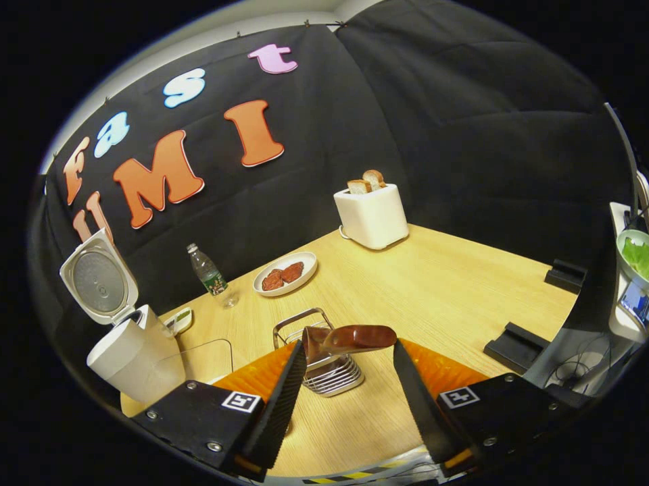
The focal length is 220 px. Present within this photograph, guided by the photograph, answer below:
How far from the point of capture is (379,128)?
780mm

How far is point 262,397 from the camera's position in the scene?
7.4cm

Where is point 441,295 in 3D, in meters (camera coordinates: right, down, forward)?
(0.201, 0.104, 0.325)

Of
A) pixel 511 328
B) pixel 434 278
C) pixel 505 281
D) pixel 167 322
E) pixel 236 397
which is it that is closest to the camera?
pixel 236 397

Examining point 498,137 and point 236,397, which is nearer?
point 236,397

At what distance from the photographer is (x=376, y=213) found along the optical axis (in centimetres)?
49.5

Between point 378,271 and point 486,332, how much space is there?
0.29 metres

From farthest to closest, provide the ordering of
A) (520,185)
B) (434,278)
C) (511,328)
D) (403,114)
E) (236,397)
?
(403,114) → (520,185) → (434,278) → (511,328) → (236,397)

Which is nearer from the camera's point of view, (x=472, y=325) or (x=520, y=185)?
(x=472, y=325)

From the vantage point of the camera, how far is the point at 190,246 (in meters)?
0.52

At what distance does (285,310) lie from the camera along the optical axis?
46.8 centimetres

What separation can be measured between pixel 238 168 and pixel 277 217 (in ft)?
0.84

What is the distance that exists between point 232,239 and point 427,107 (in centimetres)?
90.9

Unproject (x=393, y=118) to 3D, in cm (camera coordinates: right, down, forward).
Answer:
(27.0, -58.9, 72.4)

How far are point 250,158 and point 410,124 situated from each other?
2.028ft

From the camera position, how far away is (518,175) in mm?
420

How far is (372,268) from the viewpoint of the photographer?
1.635 feet

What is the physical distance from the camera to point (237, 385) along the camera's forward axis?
8.2 cm

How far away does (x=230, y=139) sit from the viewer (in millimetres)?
650

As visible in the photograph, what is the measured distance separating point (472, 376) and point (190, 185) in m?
0.87

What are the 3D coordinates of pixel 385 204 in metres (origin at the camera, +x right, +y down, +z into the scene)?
(0.141, -0.105, 0.489)

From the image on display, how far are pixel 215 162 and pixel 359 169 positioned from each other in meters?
0.56
